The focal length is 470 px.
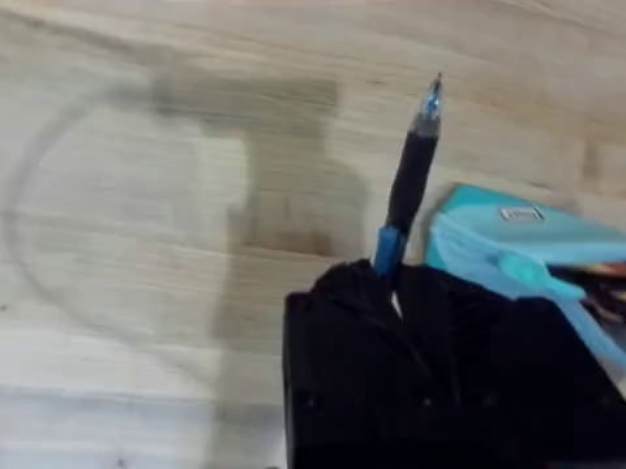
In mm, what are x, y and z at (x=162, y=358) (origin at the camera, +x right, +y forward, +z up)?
(-125, 384, -103)

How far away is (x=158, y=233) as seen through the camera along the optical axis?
0.366 meters

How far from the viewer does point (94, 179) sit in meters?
0.349

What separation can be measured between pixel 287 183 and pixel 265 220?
35mm

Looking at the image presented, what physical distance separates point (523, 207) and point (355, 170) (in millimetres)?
135

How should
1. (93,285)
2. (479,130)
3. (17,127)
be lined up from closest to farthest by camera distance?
(17,127), (93,285), (479,130)

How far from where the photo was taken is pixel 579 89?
0.422 m

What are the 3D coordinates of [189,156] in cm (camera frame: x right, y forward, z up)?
(-9.5, 36.2, 6.0)

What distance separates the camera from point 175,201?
36.5 centimetres

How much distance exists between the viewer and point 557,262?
33.0cm

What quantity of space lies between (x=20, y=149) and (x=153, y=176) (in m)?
0.096

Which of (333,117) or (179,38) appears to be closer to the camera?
(179,38)

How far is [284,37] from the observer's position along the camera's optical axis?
1.188 feet

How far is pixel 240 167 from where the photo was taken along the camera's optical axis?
1.220ft

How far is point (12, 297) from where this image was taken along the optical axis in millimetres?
350

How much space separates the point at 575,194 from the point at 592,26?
0.459 ft

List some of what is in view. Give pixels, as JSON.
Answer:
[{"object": "pen", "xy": [410, 170]}]

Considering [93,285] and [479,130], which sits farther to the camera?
[479,130]
